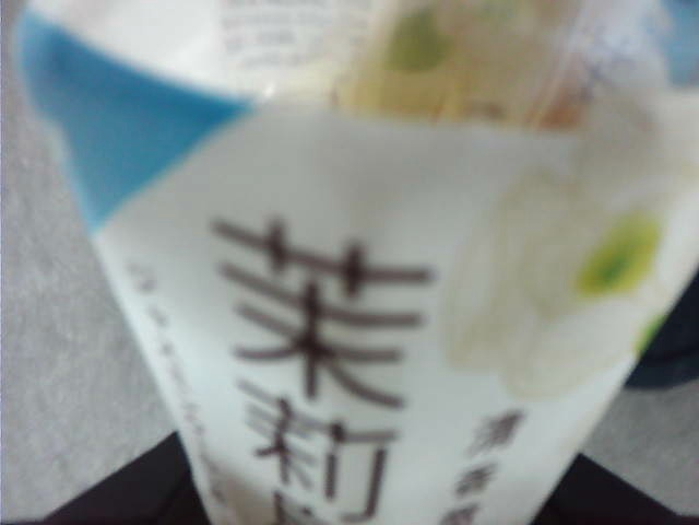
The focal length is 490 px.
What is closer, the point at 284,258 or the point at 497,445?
the point at 284,258

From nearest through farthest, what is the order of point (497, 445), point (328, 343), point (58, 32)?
point (328, 343) < point (497, 445) < point (58, 32)

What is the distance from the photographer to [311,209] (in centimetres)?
6.3

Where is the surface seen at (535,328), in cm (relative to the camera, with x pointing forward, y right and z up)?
(7.6, 2.7, -1.0)

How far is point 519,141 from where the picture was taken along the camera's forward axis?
5.92 inches

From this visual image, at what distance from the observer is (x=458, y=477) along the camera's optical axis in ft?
0.261

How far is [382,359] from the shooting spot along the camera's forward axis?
0.191 ft

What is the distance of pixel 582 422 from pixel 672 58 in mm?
101

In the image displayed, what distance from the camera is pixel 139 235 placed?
0.078 meters

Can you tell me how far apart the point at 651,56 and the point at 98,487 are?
6.20 inches

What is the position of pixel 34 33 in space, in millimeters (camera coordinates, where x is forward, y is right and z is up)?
(136, -89, 63)

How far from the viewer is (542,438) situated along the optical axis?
0.289ft

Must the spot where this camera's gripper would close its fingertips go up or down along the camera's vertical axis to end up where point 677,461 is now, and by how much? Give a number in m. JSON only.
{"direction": "down", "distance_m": 0.052}

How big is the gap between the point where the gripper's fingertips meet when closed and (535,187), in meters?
0.077

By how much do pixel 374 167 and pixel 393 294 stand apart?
0.058 feet

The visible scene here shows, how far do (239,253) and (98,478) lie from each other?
28.2 cm

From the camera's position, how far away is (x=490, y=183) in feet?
0.262

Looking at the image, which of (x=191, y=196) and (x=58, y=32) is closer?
(x=191, y=196)

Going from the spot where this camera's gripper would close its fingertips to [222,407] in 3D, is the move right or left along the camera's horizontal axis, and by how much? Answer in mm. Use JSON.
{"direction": "left", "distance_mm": 24}

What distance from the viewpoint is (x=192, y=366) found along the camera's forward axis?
2.61 inches

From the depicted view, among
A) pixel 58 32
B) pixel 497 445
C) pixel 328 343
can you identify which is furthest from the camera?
pixel 58 32

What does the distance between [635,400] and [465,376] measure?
0.562ft

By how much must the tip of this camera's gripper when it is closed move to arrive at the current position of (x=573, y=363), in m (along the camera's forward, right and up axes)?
(-0.036, 0.037, 0.012)

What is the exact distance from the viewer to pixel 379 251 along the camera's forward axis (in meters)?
0.060

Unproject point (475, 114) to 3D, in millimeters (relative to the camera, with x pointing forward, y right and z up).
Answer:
(153, 36, 46)

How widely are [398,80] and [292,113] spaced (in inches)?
2.27
